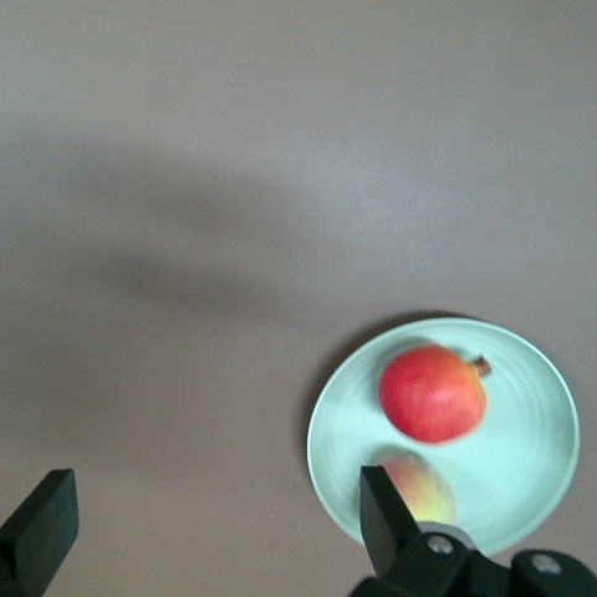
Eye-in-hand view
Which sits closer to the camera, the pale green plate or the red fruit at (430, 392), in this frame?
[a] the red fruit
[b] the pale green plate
[a]
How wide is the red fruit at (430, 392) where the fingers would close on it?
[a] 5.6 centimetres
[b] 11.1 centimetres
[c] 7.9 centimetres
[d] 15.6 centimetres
[c]
